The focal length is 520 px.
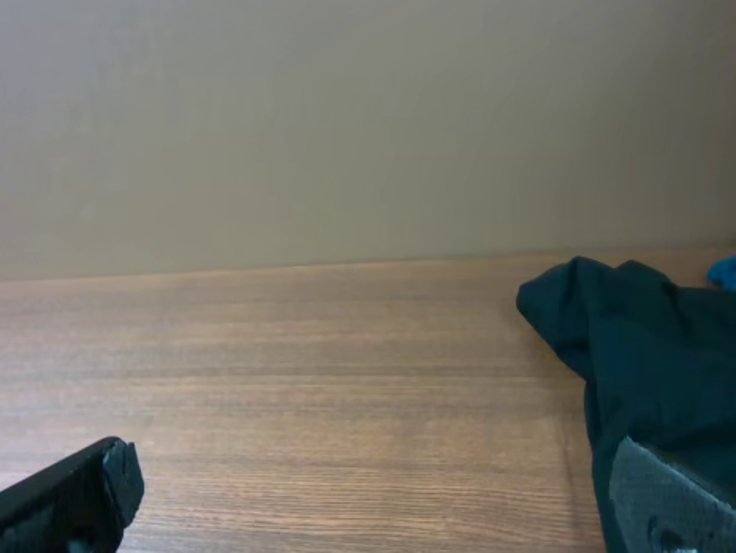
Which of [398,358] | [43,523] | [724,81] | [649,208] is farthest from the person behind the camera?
[649,208]

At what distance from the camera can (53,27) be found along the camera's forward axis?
55.3 cm

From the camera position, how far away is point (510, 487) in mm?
313

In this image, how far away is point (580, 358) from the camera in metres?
0.397

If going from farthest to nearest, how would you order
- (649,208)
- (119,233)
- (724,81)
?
(119,233), (649,208), (724,81)

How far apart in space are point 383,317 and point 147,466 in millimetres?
247

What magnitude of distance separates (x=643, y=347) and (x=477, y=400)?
0.402 ft

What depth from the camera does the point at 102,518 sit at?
85 millimetres

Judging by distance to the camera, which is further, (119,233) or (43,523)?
(119,233)

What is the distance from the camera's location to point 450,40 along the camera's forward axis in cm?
51.6

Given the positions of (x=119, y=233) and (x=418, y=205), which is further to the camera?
(x=119, y=233)

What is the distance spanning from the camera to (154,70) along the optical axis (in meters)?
0.562

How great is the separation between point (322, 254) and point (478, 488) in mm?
388

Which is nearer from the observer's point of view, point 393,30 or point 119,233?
point 393,30

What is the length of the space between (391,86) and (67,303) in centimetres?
46.7

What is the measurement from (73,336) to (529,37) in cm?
56.7

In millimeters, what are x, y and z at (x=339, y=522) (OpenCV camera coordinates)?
(-17, 146, 305)

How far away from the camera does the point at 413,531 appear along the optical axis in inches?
11.55

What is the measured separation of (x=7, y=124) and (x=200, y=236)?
0.841 feet

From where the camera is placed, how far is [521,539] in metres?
0.280

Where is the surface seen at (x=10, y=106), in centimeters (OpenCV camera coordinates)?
(-41.7, -19.8, 60.1)

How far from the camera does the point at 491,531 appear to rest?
11.28 inches

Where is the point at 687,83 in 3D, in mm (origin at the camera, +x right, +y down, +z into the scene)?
(324, -196, 509)
